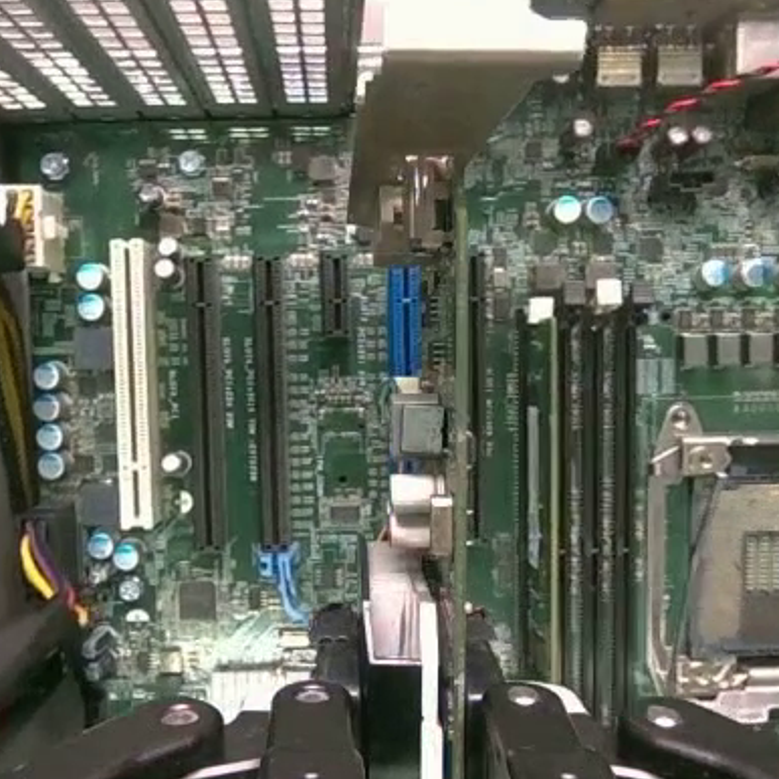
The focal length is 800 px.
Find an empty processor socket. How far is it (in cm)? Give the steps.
Location: (761, 555)
Edge pixels: (769, 481), (769, 652)
Apparent size = 652 - 481 = 171 px
Real size ≈ 5.5 cm
Depth = focal length · real size / apparent size = 800 · 5.5 / 171 = 25.7 cm
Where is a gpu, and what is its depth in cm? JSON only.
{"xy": [402, 658], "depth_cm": 12.0}
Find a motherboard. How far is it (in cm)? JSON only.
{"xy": [319, 434], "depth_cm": 24.8}
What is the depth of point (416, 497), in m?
0.130
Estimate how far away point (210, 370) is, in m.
0.243
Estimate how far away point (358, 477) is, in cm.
24.9
